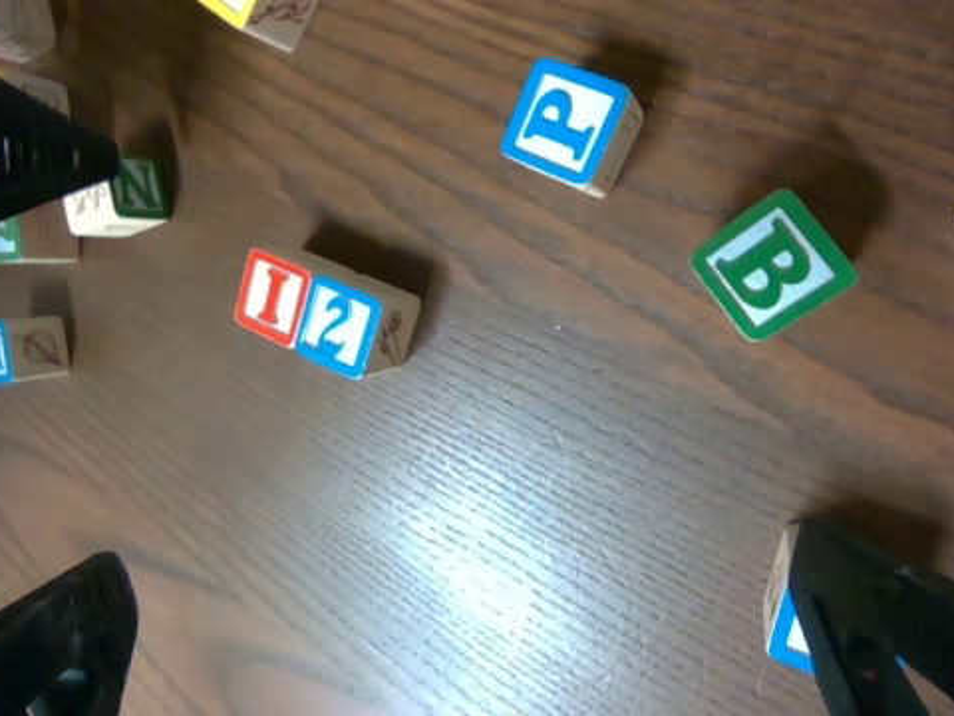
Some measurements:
**Suppose someone exchanges the positions of the dog cube at pixel 18,345 and the block at pixel 575,126; where would the dog cube at pixel 18,345 sit relative to the block at pixel 575,126 in the photo, left or right?**
Right.

**Split the photo with one vertical cut so the block at pixel 575,126 and the dog cube at pixel 18,345 land in different parts: is the dog cube at pixel 18,345 in the left or right part?**
Left.

**If I tell someone to run a cable straight from the camera to one object, which needs more cable, the dog cube at pixel 18,345 or the block at pixel 575,126?**
The dog cube.

